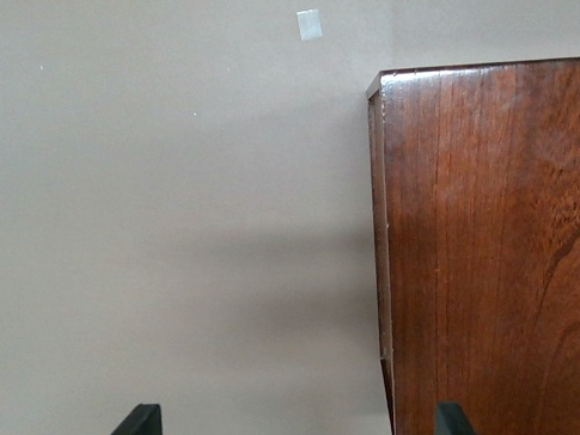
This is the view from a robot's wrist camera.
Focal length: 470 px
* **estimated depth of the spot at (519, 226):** 34 centimetres
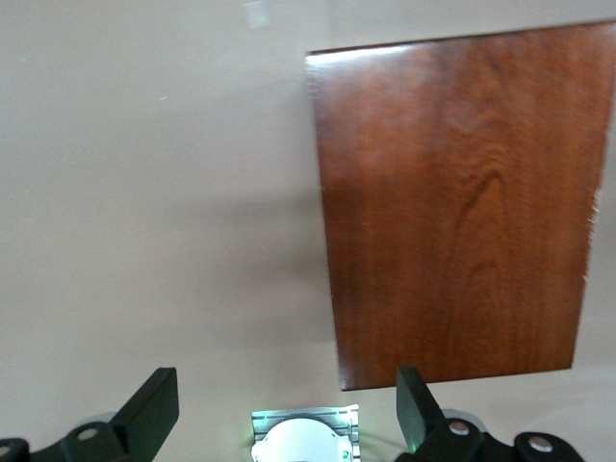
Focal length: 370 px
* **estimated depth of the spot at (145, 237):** 57 centimetres
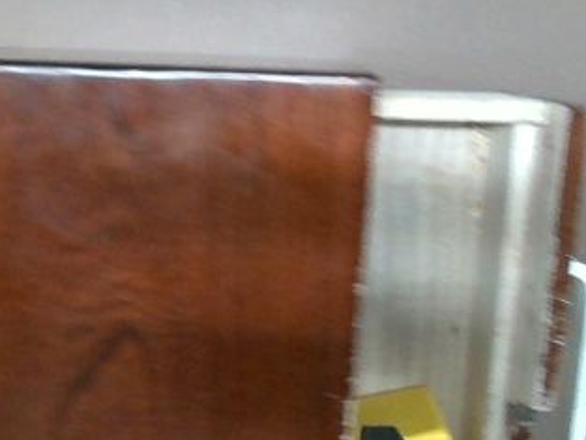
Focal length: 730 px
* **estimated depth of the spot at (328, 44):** 49 centimetres
